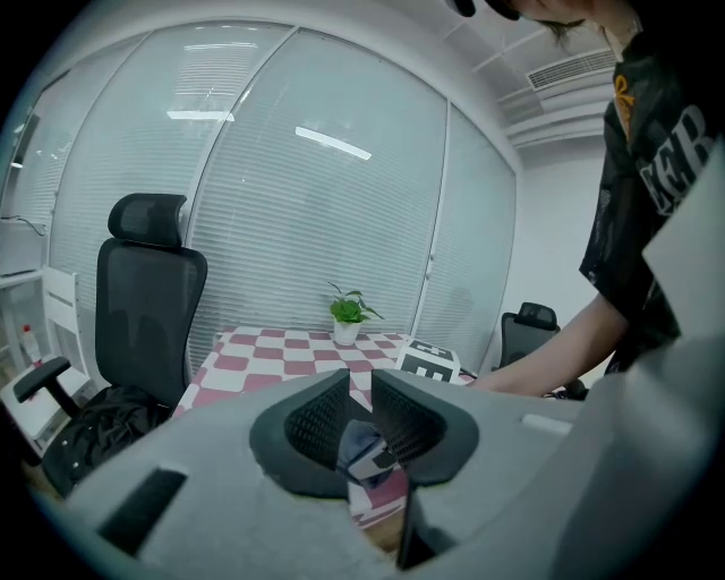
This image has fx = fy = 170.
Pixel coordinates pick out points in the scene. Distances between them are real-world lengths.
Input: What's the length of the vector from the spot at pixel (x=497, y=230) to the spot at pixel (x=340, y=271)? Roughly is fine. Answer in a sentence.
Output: As the crow flies, the spot at pixel (x=497, y=230) to the spot at pixel (x=340, y=271) is 135cm.
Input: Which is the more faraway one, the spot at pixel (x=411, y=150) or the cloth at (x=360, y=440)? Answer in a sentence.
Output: In this photo, of the spot at pixel (x=411, y=150) and the cloth at (x=360, y=440), the more distant one is the spot at pixel (x=411, y=150).
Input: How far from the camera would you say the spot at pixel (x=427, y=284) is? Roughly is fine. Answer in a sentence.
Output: The camera depth at the spot at pixel (x=427, y=284) is 91cm.
